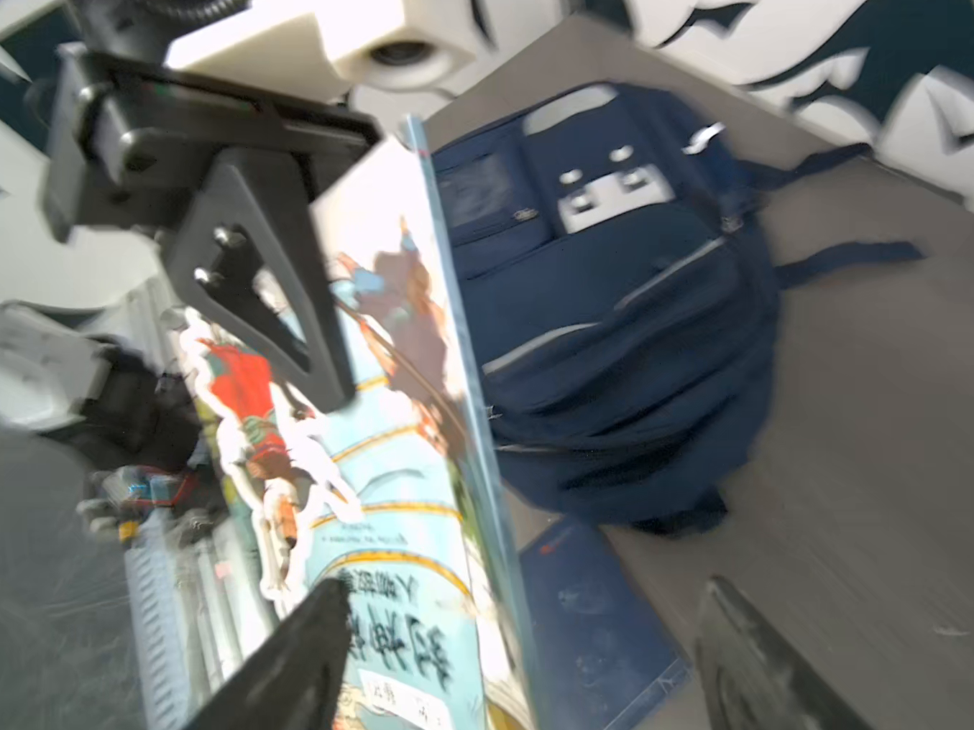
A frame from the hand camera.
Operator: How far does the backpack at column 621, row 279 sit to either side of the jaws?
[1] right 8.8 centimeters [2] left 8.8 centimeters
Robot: [1]
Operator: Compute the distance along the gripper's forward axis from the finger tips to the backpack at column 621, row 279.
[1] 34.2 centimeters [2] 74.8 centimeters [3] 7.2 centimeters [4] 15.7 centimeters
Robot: [1]
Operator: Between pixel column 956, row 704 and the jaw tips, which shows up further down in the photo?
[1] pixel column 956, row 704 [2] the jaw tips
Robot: [1]
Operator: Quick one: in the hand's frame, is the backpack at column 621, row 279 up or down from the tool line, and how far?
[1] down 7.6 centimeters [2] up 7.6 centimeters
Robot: [1]
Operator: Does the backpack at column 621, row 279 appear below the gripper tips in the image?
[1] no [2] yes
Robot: [1]
